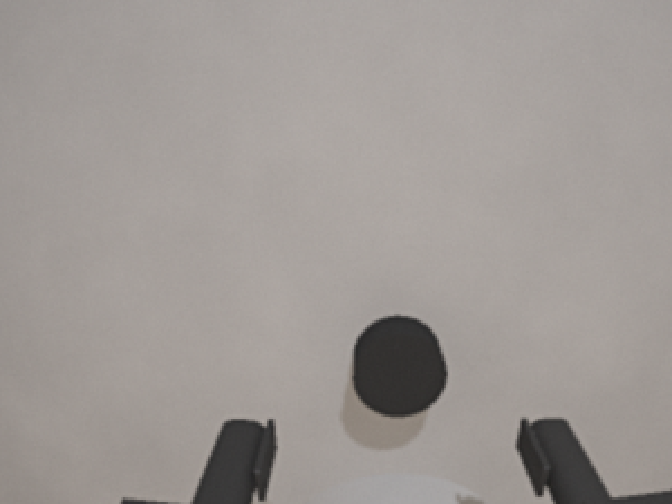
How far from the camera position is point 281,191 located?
5.99 inches

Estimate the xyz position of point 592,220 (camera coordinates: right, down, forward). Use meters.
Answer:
(0.081, -0.012, 0.149)

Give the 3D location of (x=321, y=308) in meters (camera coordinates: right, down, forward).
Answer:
(-0.005, 0.018, 0.161)

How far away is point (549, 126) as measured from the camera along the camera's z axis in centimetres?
14.3

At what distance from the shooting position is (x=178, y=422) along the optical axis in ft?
0.574

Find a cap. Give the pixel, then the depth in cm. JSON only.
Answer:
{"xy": [397, 366], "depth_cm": 14.9}

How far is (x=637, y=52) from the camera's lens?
13.4 centimetres

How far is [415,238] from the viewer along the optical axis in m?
0.154

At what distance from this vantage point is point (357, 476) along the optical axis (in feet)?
0.583

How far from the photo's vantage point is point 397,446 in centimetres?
17.3

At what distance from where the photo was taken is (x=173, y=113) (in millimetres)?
147
